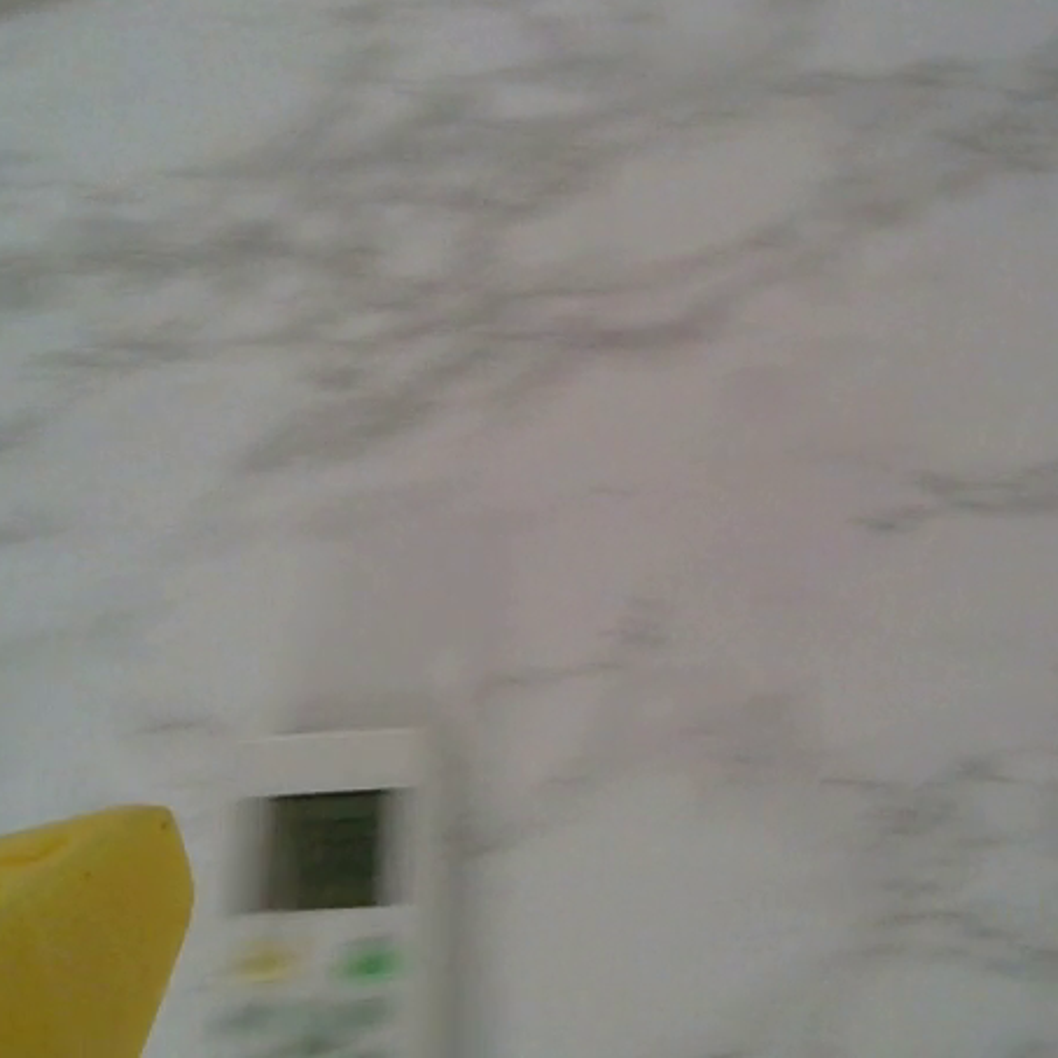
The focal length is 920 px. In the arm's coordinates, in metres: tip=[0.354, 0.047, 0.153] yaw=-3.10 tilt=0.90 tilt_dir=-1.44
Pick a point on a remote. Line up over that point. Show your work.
Remote: at (332, 895)
Where the gripper would land: (706, 922)
Offset right in the picture ≈ -0.087 m
Offset up in the picture ≈ 0.006 m
Picture right, in the arm's axes = (cos(yaw), sin(yaw)) = (cos(-3.10), sin(-3.10)) = (-0.999, -0.042)
Picture up, in the arm's axes = (-sin(yaw), cos(yaw)) = (0.042, -0.999)
Move = offset right · picture right + offset up · picture up = -0.087 · (-0.999, -0.042) + 0.006 · (0.042, -0.999) = (0.087, -0.002) m
Goal = tip + move = (0.354, 0.047) + (0.087, -0.002) = (0.441, 0.045) m
Length of the move = √(0.087² + (-0.002)²) = 0.087 m
Lined up before the move (within 0.02 m)? 0.087 ≥ 0.02, so no
